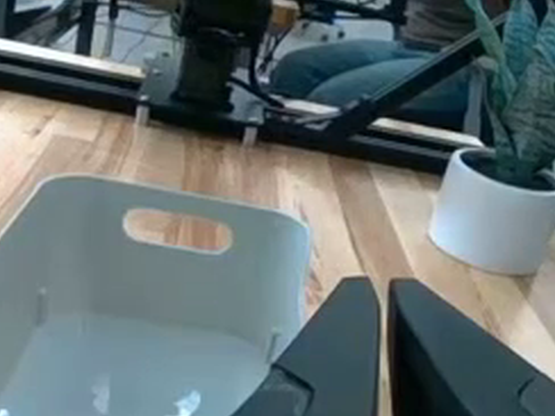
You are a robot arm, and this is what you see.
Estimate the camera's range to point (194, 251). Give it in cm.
About 40.6 cm

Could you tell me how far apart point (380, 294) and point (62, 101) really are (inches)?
About 15.9 in

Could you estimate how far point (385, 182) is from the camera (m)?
About 0.716 m

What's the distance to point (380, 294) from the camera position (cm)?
About 49.4 cm

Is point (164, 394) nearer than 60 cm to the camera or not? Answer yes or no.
Yes

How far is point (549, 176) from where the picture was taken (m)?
About 0.583 m

